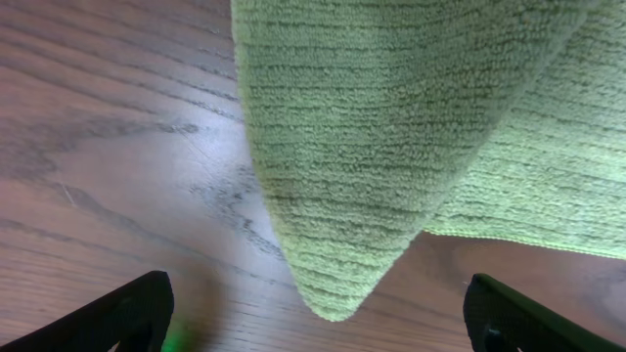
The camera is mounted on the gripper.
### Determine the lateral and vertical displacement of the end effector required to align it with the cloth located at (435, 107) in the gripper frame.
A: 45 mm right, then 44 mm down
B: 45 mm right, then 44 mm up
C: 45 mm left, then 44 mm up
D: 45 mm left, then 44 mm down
B: 45 mm right, then 44 mm up

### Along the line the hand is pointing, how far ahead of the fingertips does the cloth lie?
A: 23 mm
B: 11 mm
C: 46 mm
C: 46 mm

